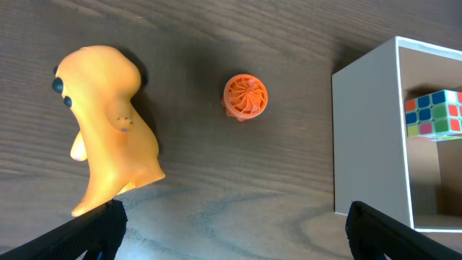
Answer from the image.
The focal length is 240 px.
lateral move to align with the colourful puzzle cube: Right: 26.8 cm
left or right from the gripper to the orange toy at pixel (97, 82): Left
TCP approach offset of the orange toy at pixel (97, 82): 12.3 cm
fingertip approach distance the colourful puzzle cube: 21.9 cm
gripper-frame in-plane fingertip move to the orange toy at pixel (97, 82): Left: 11.4 cm, then up: 2.2 cm
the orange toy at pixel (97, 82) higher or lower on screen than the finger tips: Higher
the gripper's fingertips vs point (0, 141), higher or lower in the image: Lower
